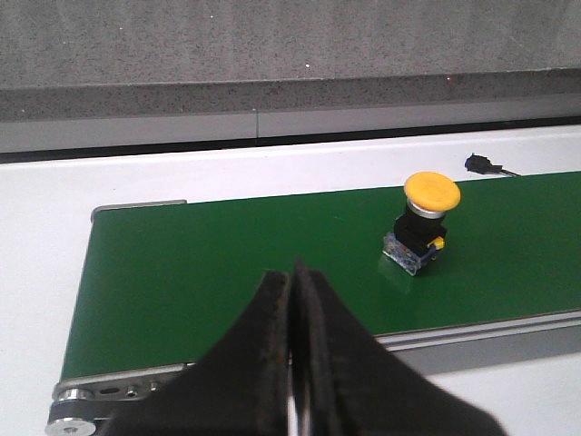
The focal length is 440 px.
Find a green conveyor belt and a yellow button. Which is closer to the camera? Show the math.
Green conveyor belt: pixel (172, 272), depth: about 33.8 cm
Yellow button: pixel (430, 191), depth: about 30.5 cm
Compare the depths: 30.5 < 33.8
Closer to the camera: yellow button
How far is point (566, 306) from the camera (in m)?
0.327
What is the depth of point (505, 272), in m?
0.348
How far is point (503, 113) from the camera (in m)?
0.624
